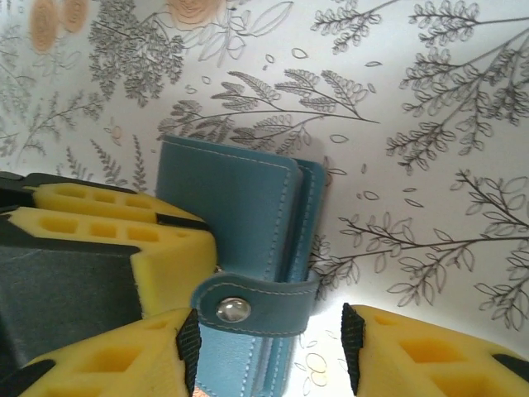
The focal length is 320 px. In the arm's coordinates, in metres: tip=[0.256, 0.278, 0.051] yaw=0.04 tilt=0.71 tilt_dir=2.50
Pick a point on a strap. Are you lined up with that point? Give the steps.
Strap: pixel (274, 309)
Going straight down, the gripper lands at: (288, 310)
Gap right in the picture ~ -0.003 m
Gap up in the picture ~ 0.001 m
Picture right, in the arm's axes = (cos(yaw), sin(yaw)) = (cos(0.04), sin(0.04)) = (0.999, 0.040)
Picture up, in the arm's axes = (-sin(yaw), cos(yaw)) = (-0.040, 0.999)
Move = gap right * picture right + gap up * picture up = -0.003 * (0.999, 0.040) + 0.001 * (-0.040, 0.999) = (-0.003, 0.001) m
New position = tip + move = (0.256, 0.278) + (-0.003, 0.001) = (0.253, 0.279) m
Length of the move = sqrt((-0.003)**2 + 0.001**2) = 0.003 m
Lined up (within 0.02 m)? 0.003 < 0.02, so yes
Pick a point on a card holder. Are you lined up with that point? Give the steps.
Card holder: pixel (258, 198)
Going straight down, the gripper lands at: (288, 310)
Gap right in the picture ~ -0.017 m
Gap up in the picture ~ 0.036 m
Picture right, in the arm's axes = (cos(yaw), sin(yaw)) = (cos(0.04), sin(0.04)) = (0.999, 0.040)
Picture up, in the arm's axes = (-sin(yaw), cos(yaw)) = (-0.040, 0.999)
Move = gap right * picture right + gap up * picture up = -0.017 * (0.999, 0.040) + 0.036 * (-0.040, 0.999) = (-0.018, 0.035) m
New position = tip + move = (0.256, 0.278) + (-0.018, 0.035) = (0.238, 0.313) m
Length of the move = sqrt((-0.018)**2 + 0.035**2) = 0.039 m
Lined up (within 0.02 m)? 0.039 >= 0.02, so no
